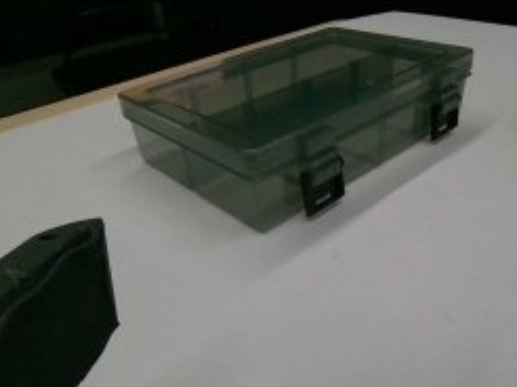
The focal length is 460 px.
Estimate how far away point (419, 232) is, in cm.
23.1
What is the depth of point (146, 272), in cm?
21.6
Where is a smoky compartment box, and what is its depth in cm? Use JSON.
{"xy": [263, 114], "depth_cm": 28.3}
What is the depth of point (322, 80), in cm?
31.0
